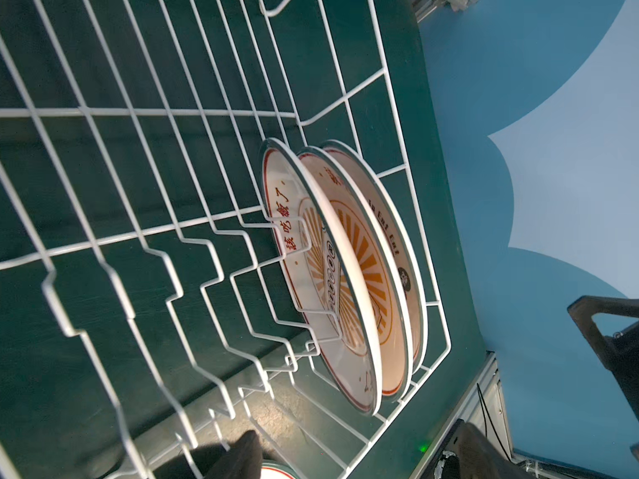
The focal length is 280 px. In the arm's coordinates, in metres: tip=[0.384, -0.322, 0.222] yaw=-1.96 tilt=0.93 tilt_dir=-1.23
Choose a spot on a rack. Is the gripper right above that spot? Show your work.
Rack: at (239, 401)
Where the gripper would land: (190, 350)
Error right in the picture ≈ 0.045 m
Error up in the picture ≈ -0.051 m
Picture right, in the arm's axes = (cos(yaw), sin(yaw)) = (cos(-1.96), sin(-1.96)) = (-0.379, -0.925)
Picture up, in the arm's axes = (-sin(yaw), cos(yaw)) = (0.925, -0.379)
Move = error right × picture right + error up × picture up = 0.045 × (-0.379, -0.925) + (-0.051) × (0.925, -0.379) = (-0.064, -0.022) m
Target = tip + move = (0.384, -0.322) + (-0.064, -0.022) = (0.320, -0.344) m
Distance to move = √((-0.064)² + (-0.022)²) = 0.068 m
Lined up (within 0.02 m)? 0.068 ≥ 0.02, so no
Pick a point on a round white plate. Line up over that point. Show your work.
Round white plate: at (378, 248)
Where the gripper would land: (190, 350)
Error right in the picture ≈ 0.045 m
Error up in the picture ≈ 0.065 m
Picture right, in the arm's axes = (cos(yaw), sin(yaw)) = (cos(-1.96), sin(-1.96)) = (-0.379, -0.925)
Picture up, in the arm's axes = (-sin(yaw), cos(yaw)) = (0.925, -0.379)
Move = error right × picture right + error up × picture up = 0.045 × (-0.379, -0.925) + 0.065 × (0.925, -0.379) = (0.043, -0.066) m
Target = tip + move = (0.384, -0.322) + (0.043, -0.066) = (0.427, -0.388) m
Distance to move = √(0.043² + (-0.066)²) = 0.079 m
Lined up before the move (within 0.02 m)? 0.079 ≥ 0.02, so no
